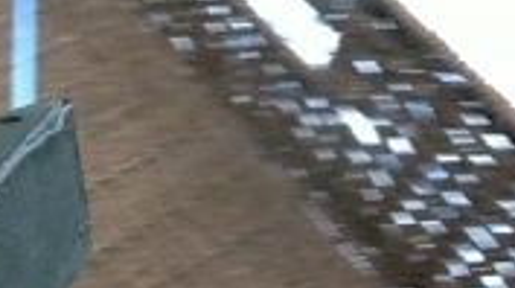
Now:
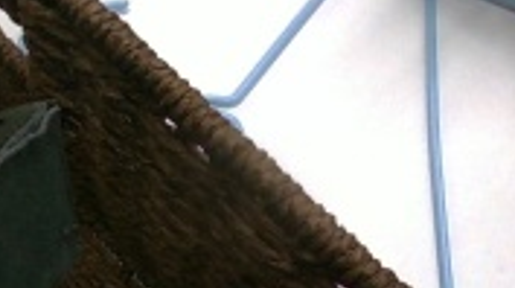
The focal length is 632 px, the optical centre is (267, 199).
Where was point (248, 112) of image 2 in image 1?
hidden
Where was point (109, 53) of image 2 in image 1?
[435, 61]
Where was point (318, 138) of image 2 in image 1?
hidden
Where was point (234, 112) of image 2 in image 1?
hidden
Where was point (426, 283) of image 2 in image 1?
out of view
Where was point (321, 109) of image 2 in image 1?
hidden
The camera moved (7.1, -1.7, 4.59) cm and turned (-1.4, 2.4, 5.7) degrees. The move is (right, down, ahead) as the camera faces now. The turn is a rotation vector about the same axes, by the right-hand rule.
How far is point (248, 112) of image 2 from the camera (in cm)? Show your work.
Same point in image 1: hidden, so can't triangulate
Depth: about 28.2 cm
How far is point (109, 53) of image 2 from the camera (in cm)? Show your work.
Same point in image 1: (435, 61)
Lens distortion: small
With the camera's turn undone = (435, 61) rotated by (1.4, -2.4, -5.7) degrees = (393, 32)
Parallax in x = 393 - 109 = 284 px
Pixels from centre = 393 - 267 = 126 px
Depth = (focal length * move right - pixels from centre * move ahead) / parallax = (632 * 7.1 - 126 * 4.59) / 284 = (4487.2 - 578.34) / 284 = 3908.86 / 284 = 13.8 cm
